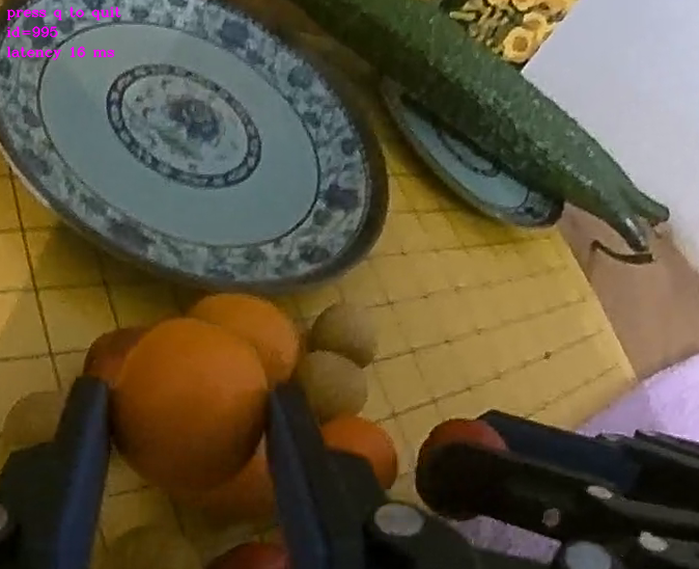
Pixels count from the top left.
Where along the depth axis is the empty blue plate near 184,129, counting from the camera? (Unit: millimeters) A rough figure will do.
246mm.
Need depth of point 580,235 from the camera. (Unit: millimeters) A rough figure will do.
435mm.
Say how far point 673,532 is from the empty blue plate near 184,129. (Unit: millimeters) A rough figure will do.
223mm.
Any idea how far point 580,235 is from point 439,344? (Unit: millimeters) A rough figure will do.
211mm.
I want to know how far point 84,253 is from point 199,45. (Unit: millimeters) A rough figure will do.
136mm.
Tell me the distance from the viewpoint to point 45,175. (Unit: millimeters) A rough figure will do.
185mm.
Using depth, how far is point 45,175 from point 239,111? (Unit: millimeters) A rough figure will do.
109mm.
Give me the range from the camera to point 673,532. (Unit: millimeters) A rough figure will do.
131mm.
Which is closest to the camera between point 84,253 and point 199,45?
Point 84,253.
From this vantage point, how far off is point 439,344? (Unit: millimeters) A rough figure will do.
277mm.
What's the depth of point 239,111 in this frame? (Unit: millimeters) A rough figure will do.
272mm.
